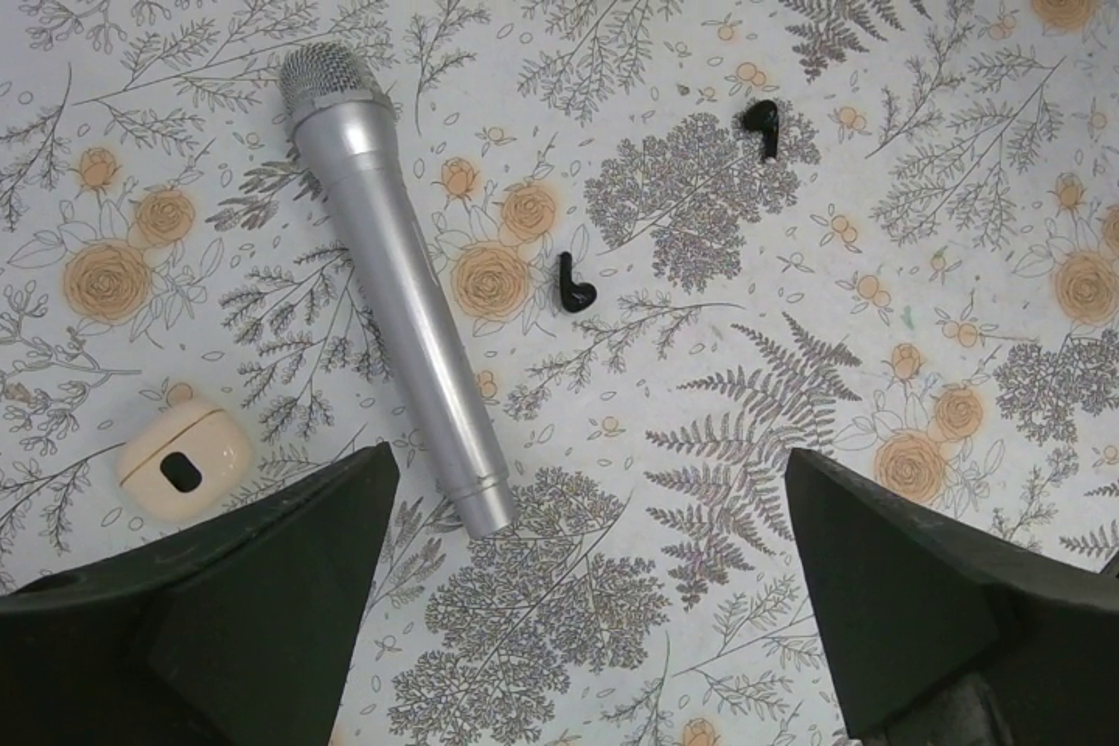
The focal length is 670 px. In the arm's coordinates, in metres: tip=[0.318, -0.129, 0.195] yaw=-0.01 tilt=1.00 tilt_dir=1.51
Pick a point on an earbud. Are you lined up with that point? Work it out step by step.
Earbud: pixel (577, 294)
Where the gripper would land, going straight down: (558, 464)
Gap right in the image ~ 0.007 m
Gap up in the image ~ 0.084 m
Image right, in the arm's axes = (cos(yaw), sin(yaw)) = (cos(-0.01), sin(-0.01)) = (1.000, -0.010)
Image up, in the arm's axes = (-sin(yaw), cos(yaw)) = (0.010, 1.000)
Move = gap right * image right + gap up * image up = 0.007 * (1.000, -0.010) + 0.084 * (0.010, 1.000) = (0.008, 0.084) m
New position = tip + move = (0.318, -0.129) + (0.008, 0.084) = (0.326, -0.045) m
Distance to move = sqrt(0.008**2 + 0.084**2) = 0.084 m
Lined up (within 0.02 m)? 0.084 >= 0.02, so no
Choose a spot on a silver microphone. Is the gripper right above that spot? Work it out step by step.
Silver microphone: pixel (339, 108)
Where the gripper would land, going straight down: (558, 464)
Gap right in the image ~ -0.101 m
Gap up in the image ~ 0.155 m
Image right, in the arm's axes = (cos(yaw), sin(yaw)) = (cos(-0.01), sin(-0.01)) = (1.000, -0.010)
Image up, in the arm's axes = (-sin(yaw), cos(yaw)) = (0.010, 1.000)
Move = gap right * image right + gap up * image up = -0.101 * (1.000, -0.010) + 0.155 * (0.010, 1.000) = (-0.099, 0.156) m
New position = tip + move = (0.318, -0.129) + (-0.099, 0.156) = (0.219, 0.027) m
Distance to move = sqrt((-0.099)**2 + 0.156**2) = 0.185 m
Lined up (within 0.02 m)? 0.185 >= 0.02, so no
